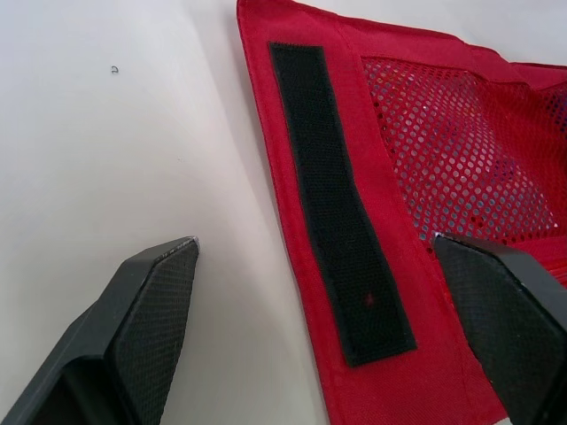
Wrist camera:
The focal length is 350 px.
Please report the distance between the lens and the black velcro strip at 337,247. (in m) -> Somewhere near 0.109 m.
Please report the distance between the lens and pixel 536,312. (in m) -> Somewhere near 0.060 m.
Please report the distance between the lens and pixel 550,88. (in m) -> Somewhere near 0.207 m.
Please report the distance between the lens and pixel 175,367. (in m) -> Somewhere near 0.084 m.
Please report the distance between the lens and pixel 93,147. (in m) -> Somewhere near 0.101 m.
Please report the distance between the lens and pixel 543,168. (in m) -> Somewhere near 0.173 m.
